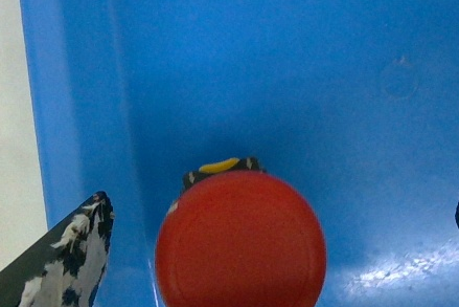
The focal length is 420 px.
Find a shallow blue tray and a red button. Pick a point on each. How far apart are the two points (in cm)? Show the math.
Shallow blue tray: at (253, 5), depth ≈ 18.1 cm
Red button: at (241, 260), depth ≈ 9.4 cm
Difference in the image plane ≈ 7.8 cm
Depth difference = 18.1 - 9.4 = 8.7 cm
Straight-line distance = √(difference in the image plane² + depth difference²) = √(7.8² + 8.7²) = 11.7 cm
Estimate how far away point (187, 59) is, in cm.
17.7
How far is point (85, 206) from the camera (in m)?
0.09
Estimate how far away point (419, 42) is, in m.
0.18
